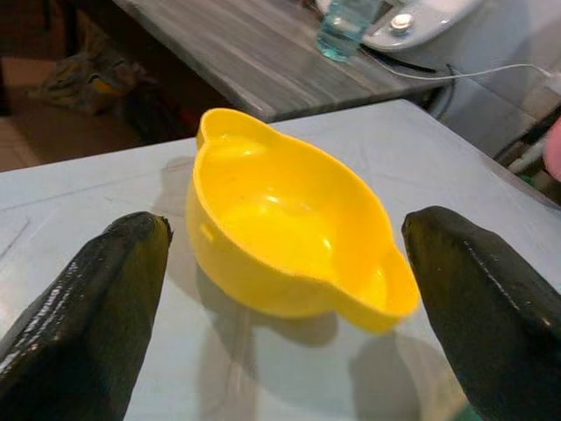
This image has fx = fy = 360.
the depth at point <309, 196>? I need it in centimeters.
Point <309, 196> sits about 24.4cm away.
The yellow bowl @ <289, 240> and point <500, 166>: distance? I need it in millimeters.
The distance is about 449mm.
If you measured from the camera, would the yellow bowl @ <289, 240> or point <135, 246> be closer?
Point <135, 246>, I think.
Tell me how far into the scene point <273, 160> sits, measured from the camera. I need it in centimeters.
Depth: 23.4cm.
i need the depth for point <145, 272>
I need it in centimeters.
8.0cm or so.
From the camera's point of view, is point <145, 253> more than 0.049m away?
yes
